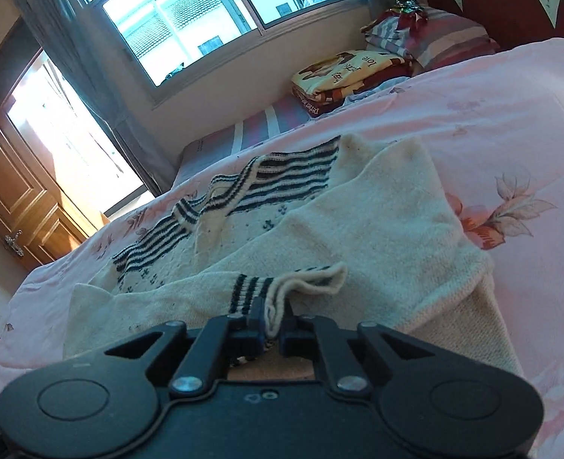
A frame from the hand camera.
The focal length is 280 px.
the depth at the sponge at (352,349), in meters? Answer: The camera can't see the sponge from here.
Locate the sweater with one point. Answer: (373,223)
From the camera's point of view, is the point at (351,90) or the point at (354,117) farther away? Answer: It's the point at (351,90).
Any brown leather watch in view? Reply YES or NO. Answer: NO
